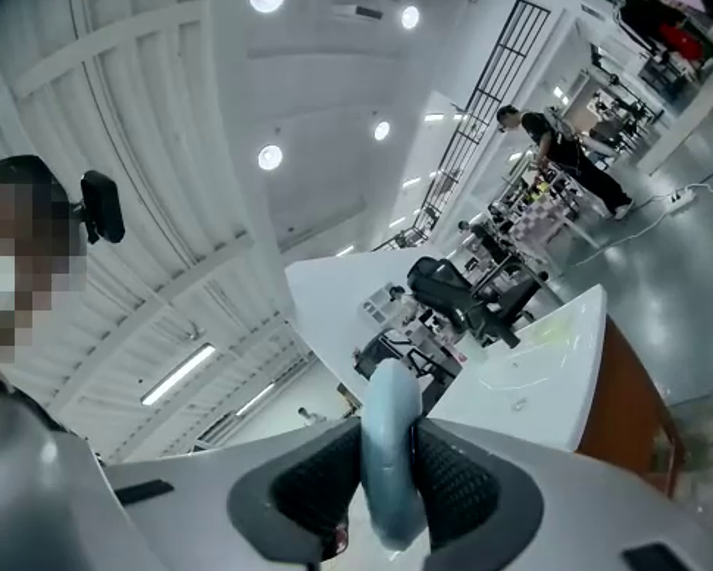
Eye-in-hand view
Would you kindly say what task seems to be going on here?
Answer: The gripper seems to be grasping a pale blue-grey, rounded, elongated object, perhaps to pick it up or move it.
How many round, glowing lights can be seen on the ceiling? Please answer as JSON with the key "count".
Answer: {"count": 4}
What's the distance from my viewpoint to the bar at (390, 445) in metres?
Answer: ~0.08m
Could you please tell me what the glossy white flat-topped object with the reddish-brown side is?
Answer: It appears to be a table or desk.
